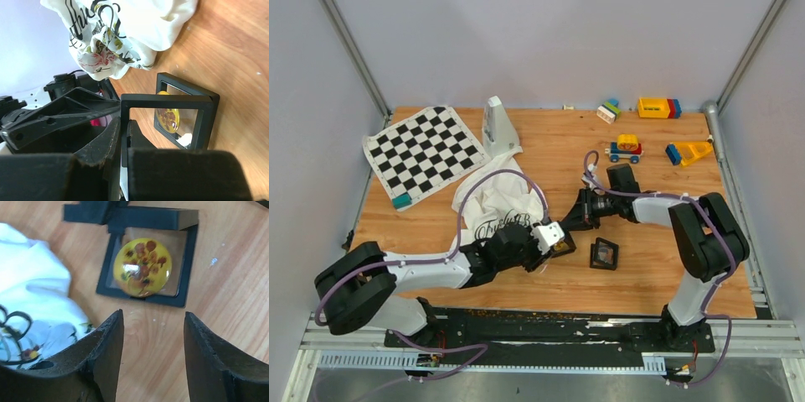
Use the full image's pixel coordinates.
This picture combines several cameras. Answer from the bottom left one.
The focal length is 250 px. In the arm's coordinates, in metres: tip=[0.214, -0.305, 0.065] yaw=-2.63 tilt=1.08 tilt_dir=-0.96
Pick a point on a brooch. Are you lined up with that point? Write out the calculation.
Brooch: pixel (142, 267)
Where the gripper would land, going straight down: (165, 321)
Error right in the image ≈ -0.012 m
Error up in the image ≈ 0.036 m
Image right, in the arm's axes = (cos(yaw), sin(yaw)) = (cos(-2.63), sin(-2.63)) = (-0.872, -0.490)
Image up, in the arm's axes = (-sin(yaw), cos(yaw)) = (0.490, -0.872)
Move = error right × image right + error up × image up = -0.012 × (-0.872, -0.490) + 0.036 × (0.490, -0.872) = (0.028, -0.026) m
New position = tip + move = (0.214, -0.305) + (0.028, -0.026) = (0.242, -0.331) m
Distance to move = √(0.028² + (-0.026)²) = 0.038 m
Lined up (within 0.02 m)? 0.038 ≥ 0.02, so no
